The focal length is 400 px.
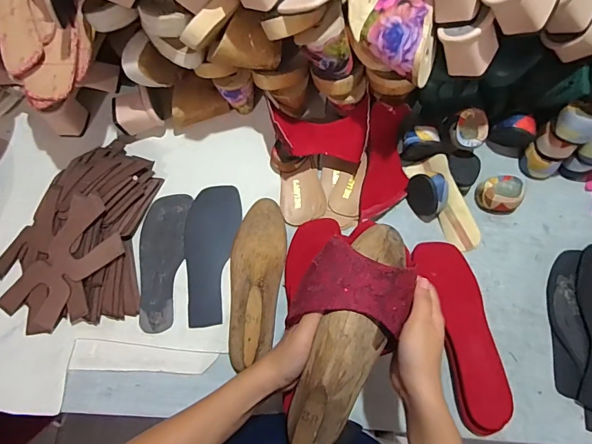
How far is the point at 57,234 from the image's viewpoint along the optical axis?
55.8cm

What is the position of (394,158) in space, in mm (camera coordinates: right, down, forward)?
(151, -97, 611)

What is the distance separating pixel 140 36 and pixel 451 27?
1.274ft

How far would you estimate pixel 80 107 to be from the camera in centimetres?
65.7

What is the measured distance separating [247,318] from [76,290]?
0.252 metres

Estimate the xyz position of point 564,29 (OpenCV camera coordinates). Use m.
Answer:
(0.302, -0.217, 0.449)

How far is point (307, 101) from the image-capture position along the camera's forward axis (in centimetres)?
64.8

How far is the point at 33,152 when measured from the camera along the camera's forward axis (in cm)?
65.8

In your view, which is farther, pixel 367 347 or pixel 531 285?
pixel 531 285

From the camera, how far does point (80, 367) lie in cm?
54.8

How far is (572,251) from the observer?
578 mm

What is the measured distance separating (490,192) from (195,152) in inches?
18.04

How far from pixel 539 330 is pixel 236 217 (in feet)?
1.499

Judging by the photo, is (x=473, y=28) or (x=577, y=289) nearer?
(x=473, y=28)

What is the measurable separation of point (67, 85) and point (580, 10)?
60.3 cm

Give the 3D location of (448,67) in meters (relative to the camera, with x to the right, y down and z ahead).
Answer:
(0.185, -0.187, 0.484)

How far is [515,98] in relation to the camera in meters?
0.583

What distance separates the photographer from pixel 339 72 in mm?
525

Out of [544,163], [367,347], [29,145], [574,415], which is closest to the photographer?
[367,347]

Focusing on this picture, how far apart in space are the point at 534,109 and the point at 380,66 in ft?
0.817

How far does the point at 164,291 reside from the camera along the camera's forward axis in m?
0.574

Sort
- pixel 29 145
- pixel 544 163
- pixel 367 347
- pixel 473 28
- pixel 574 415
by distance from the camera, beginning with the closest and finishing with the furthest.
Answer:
pixel 367 347 < pixel 473 28 < pixel 574 415 < pixel 544 163 < pixel 29 145

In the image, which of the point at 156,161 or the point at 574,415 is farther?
the point at 156,161
